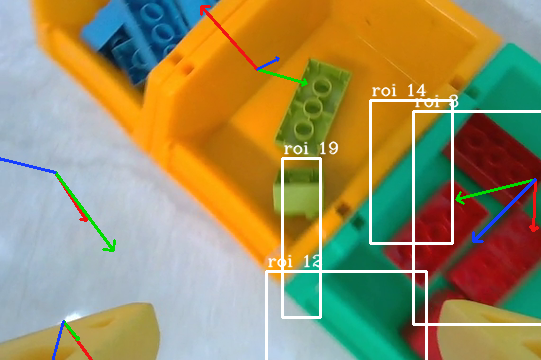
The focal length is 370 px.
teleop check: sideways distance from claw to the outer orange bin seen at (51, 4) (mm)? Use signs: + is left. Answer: +160
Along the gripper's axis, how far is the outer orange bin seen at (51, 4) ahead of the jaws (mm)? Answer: 200
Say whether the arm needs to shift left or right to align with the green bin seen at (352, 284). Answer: right
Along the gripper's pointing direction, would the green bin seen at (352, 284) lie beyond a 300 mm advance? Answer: nope
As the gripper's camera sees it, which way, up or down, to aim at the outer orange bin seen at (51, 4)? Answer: up
